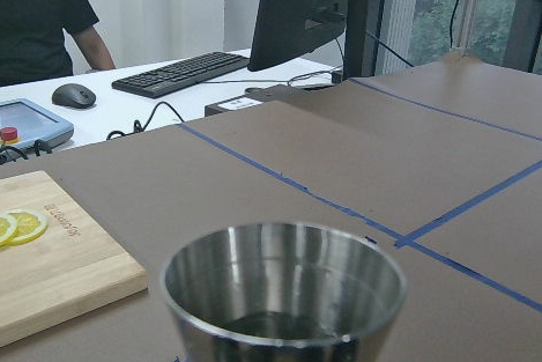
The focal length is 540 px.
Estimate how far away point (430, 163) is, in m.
0.70
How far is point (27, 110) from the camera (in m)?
1.06
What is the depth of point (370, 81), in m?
1.06
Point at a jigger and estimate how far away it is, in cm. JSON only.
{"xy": [283, 309], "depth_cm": 15.5}
